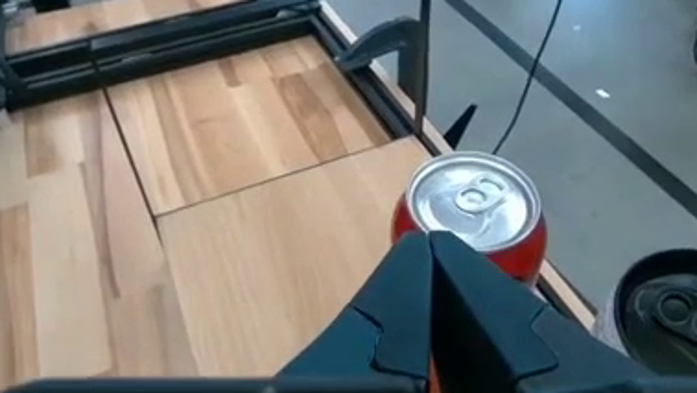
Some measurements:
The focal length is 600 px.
What's the z-distance of the spot at (563, 187) from the camera?
Around 1.63 meters.
From the spot at (15, 91), how far is the spot at (493, 83)?
Around 1.65 meters.
For the log: distance between the spot at (620, 0) and the spot at (432, 200)?
Around 2.48 meters.
Does the gap between the lens and the spot at (493, 83) exceed 0.87 meters?
Yes.
Ranking the spot at (15, 91) and the spot at (432, 200) by distance from the camera, which comes out farther?
The spot at (15, 91).
Which object lies further away from the lens, the spot at (620, 0) or the spot at (330, 179)?
The spot at (620, 0).
